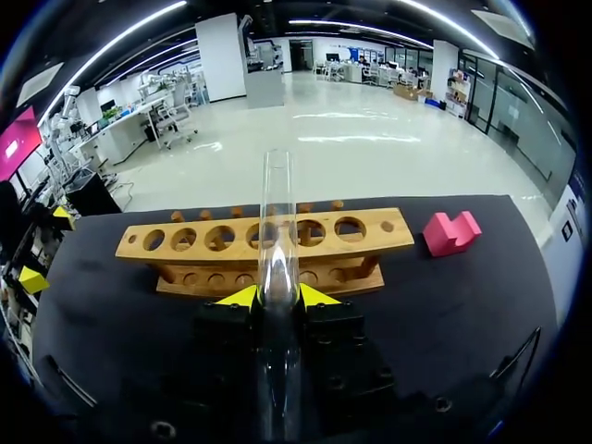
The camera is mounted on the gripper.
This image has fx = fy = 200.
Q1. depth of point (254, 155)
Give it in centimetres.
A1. 194.8

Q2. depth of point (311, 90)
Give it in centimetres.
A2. 400.4

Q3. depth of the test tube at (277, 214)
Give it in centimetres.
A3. 11.0

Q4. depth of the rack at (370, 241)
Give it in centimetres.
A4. 11.8

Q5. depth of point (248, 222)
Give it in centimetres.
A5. 13.4

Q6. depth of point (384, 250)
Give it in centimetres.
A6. 11.6

